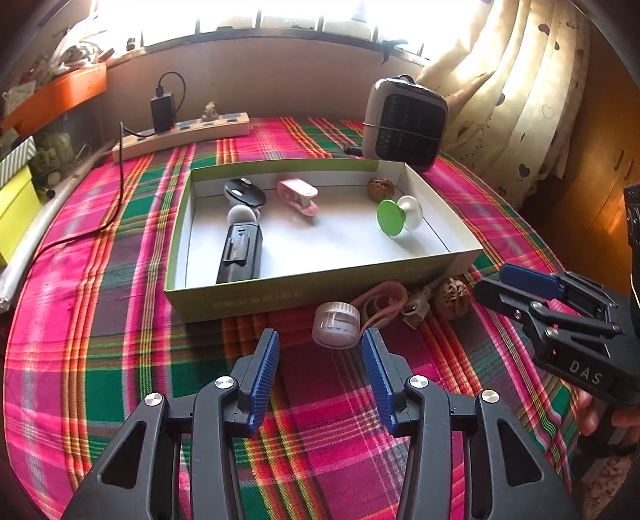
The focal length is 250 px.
Q: Measured from the camera, is the green-edged box at (280, 298) farther than the green-and-white spool at (398, 216)?
A: no
Q: Estimate depth: the surface at (193, 277). (in metres) Roughly is fine. Number only.
A: 0.16
Q: quick q: the surface at (337, 208) farther from cam than the white knob at (242, 216)?
A: yes
Q: 0.05 metres: is the plaid-covered table at (120, 360) farther than that from the camera?
A: yes
Q: What is the distance between the camera and the pink clip at (298, 196) (metres)? Roughly is fine. Number only.
A: 0.21
Q: Please report the distance between the lens and the surface at (285, 146). (in metres) Roughly is fine. Number only.
A: 0.33
Q: Is it the case that the surface at (325, 109) is closer to the camera than the surface at (456, 351)?
A: no
